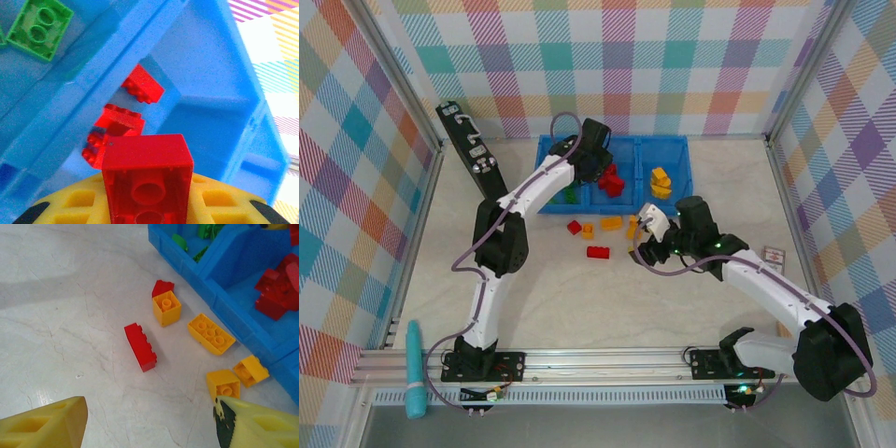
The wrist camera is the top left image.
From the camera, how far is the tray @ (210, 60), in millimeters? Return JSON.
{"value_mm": 185}
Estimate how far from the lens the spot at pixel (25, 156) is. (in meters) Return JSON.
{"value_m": 0.075}
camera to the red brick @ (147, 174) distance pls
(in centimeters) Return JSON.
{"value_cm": 6.4}
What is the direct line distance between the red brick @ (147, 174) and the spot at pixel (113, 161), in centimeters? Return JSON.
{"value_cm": 1.2}
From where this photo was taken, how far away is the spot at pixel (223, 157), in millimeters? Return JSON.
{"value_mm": 181}
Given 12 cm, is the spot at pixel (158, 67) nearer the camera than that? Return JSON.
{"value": false}
